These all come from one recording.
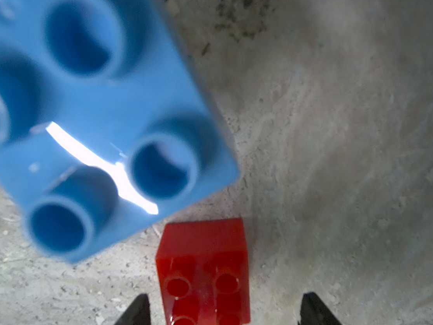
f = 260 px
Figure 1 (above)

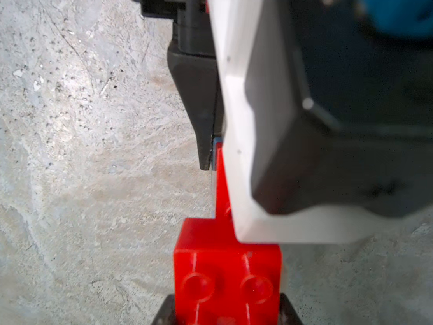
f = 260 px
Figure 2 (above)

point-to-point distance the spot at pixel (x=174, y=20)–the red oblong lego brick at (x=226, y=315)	0.098 meters
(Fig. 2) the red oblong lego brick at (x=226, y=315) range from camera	0.073 meters
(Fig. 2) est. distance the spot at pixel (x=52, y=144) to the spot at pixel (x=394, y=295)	0.272 meters
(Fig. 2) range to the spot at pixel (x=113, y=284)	0.191 meters
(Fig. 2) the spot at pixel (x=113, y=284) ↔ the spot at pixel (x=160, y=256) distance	0.039 meters
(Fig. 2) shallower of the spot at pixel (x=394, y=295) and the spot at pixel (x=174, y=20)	the spot at pixel (x=174, y=20)
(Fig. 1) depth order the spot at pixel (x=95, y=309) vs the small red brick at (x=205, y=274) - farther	the spot at pixel (x=95, y=309)
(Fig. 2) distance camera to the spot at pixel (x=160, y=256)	0.189 meters
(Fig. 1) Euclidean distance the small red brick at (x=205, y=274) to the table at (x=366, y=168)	0.070 meters
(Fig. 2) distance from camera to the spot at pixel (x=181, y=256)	0.071 meters
